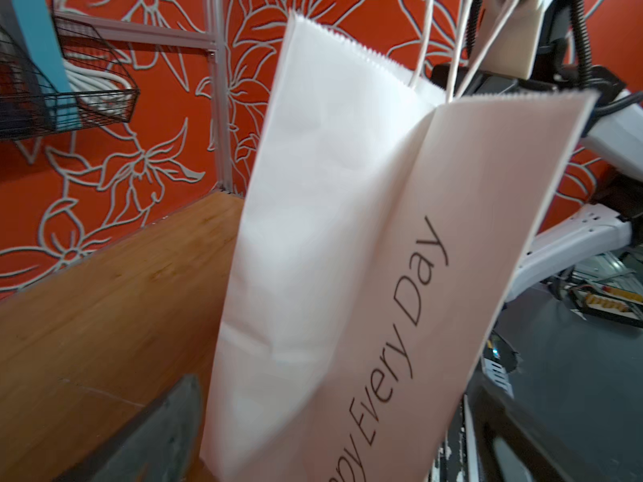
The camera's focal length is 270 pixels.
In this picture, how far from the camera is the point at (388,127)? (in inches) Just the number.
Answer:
4.1
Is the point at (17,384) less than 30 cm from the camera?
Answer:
No
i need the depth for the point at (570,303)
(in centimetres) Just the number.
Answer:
64.0
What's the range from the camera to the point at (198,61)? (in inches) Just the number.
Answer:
28.7
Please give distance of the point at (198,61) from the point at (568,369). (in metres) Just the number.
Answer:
1.070
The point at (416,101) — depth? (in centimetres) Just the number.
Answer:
10.3
